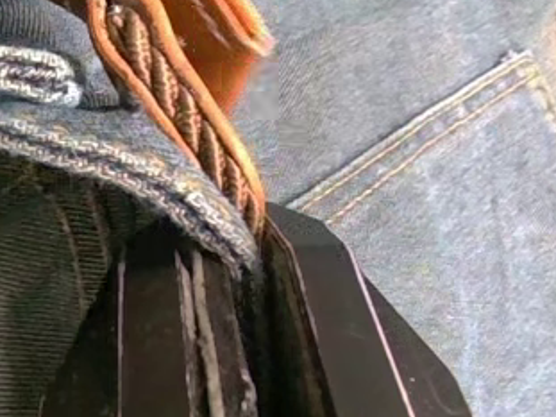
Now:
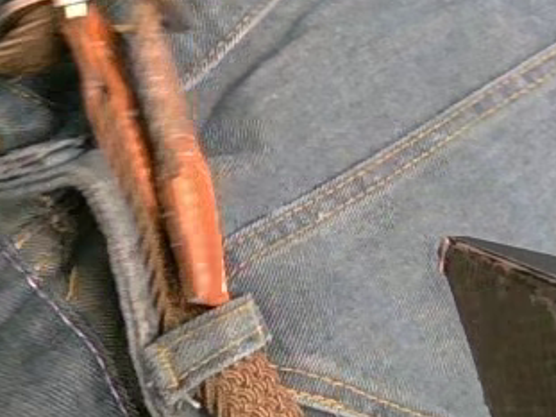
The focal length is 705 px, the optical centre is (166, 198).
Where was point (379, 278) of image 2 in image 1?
hidden
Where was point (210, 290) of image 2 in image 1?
moved
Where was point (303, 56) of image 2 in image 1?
hidden
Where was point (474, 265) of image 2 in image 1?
on the gripper
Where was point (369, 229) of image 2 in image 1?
hidden
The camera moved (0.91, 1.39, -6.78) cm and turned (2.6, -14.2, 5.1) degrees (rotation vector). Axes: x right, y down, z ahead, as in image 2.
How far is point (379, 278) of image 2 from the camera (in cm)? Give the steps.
Match in image 1: hidden, so can't triangulate
Depth by eye ≈ 21.4 cm
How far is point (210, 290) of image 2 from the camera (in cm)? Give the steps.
Match in image 1: it moved, so can't triangulate
Depth by eye ≈ 16.0 cm
